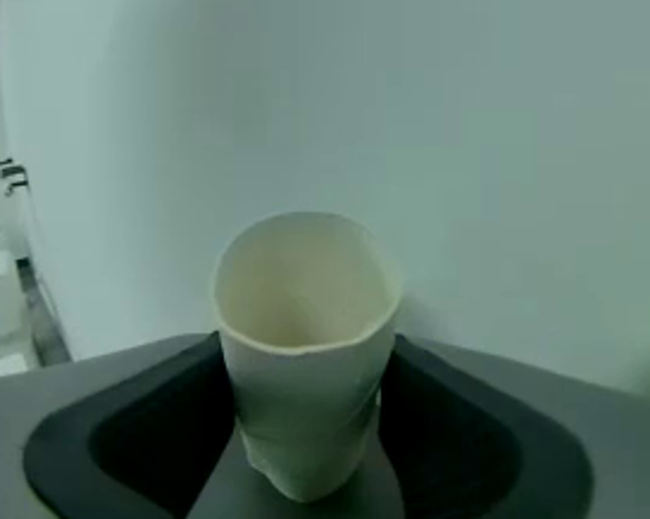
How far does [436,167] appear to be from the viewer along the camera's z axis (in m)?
0.10

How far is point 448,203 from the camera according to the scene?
10.7cm

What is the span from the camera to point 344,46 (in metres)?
0.10

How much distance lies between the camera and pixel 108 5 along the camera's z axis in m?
0.21

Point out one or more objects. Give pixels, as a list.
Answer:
- tube (305,346)

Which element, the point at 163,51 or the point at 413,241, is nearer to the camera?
the point at 413,241

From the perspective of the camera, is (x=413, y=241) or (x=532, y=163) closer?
(x=532, y=163)

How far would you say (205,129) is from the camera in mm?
175

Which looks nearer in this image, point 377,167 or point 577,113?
point 577,113

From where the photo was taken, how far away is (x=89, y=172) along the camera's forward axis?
37.6cm

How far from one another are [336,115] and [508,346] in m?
0.10

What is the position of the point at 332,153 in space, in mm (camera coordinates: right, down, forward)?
(3, -38, 128)

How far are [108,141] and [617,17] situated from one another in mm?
368

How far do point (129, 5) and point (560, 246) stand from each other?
0.943 feet

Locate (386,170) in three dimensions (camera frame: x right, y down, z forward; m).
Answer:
(0.021, -0.029, 0.116)

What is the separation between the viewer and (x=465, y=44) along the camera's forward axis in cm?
8.2

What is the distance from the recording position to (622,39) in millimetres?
59

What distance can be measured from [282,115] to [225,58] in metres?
0.05
